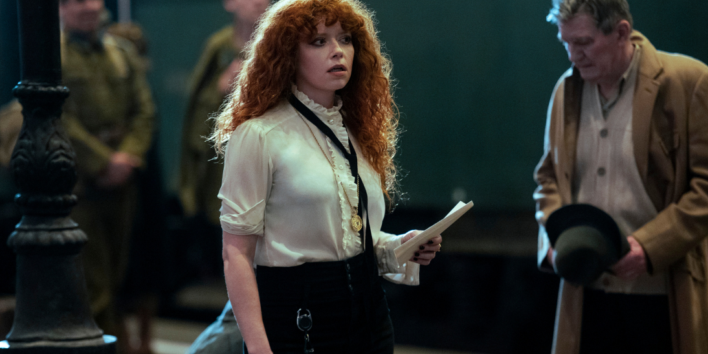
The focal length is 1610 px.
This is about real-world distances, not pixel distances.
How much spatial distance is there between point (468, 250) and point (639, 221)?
366 cm

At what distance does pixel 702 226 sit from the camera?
215 inches

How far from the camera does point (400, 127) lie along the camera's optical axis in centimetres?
939

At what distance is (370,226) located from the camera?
4453mm

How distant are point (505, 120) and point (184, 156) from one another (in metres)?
2.08

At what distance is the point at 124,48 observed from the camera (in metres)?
9.94

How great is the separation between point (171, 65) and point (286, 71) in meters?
7.24

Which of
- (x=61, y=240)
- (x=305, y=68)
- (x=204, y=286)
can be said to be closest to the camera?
(x=305, y=68)

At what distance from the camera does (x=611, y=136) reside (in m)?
5.73

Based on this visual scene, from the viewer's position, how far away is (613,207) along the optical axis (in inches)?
226

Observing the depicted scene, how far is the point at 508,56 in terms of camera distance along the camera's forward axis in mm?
8979

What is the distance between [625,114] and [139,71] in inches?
186

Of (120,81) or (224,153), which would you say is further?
(120,81)

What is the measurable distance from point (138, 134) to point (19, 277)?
419cm

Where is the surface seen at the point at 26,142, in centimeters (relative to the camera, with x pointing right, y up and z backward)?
(-109, 11, -537)

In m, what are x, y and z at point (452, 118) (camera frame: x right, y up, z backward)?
(0.57, 0.34, -9.30)

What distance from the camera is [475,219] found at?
922cm

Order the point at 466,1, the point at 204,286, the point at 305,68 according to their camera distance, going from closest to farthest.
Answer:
1. the point at 305,68
2. the point at 466,1
3. the point at 204,286

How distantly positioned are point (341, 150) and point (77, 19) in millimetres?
5071

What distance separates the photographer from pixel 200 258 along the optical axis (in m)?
11.3

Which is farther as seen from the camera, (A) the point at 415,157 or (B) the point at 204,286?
(B) the point at 204,286

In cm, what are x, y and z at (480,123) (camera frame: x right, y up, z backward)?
(72, 31, -918)
